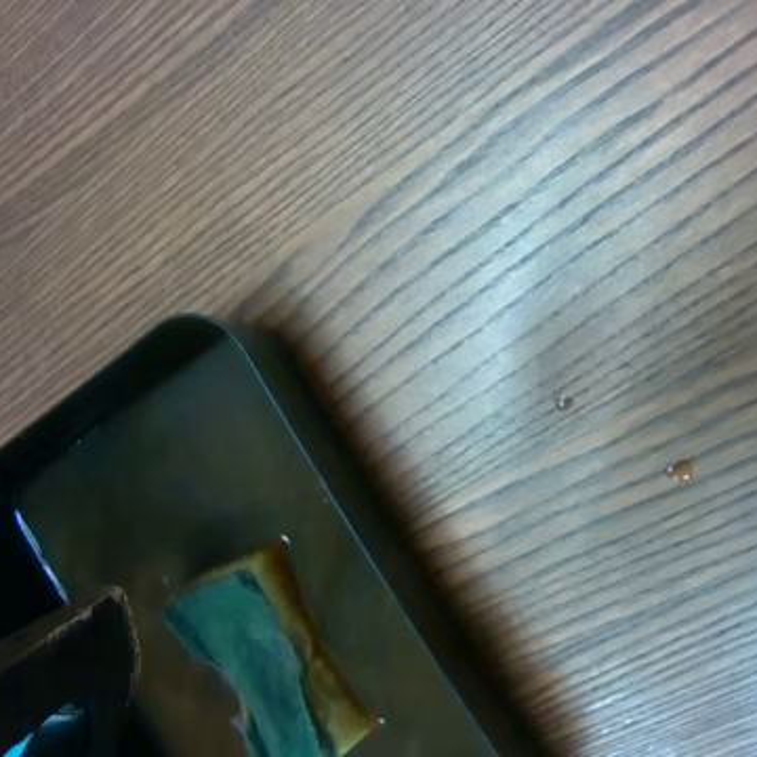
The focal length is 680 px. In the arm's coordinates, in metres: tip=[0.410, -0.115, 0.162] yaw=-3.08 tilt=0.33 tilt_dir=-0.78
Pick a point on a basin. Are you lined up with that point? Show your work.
Basin: at (108, 484)
Going straight down, the gripper lands at: (562, 391)
Offset right in the picture ≈ -0.205 m
Offset up in the picture ≈ -0.055 m
Picture right, in the arm's axes = (cos(yaw), sin(yaw)) = (cos(-3.08), sin(-3.08)) = (-0.998, -0.062)
Picture up, in the arm's axes = (-sin(yaw), cos(yaw)) = (0.062, -0.998)
Move = offset right × picture right + offset up × picture up = -0.205 × (-0.998, -0.062) + (-0.055) × (0.062, -0.998) = (0.201, 0.068) m
New position = tip + move = (0.410, -0.115) + (0.201, 0.068) = (0.611, -0.047) m
Distance to move = √(0.201² + 0.068²) = 0.212 m
Lined up (within 0.02 m)? 0.212 ≥ 0.02, so no
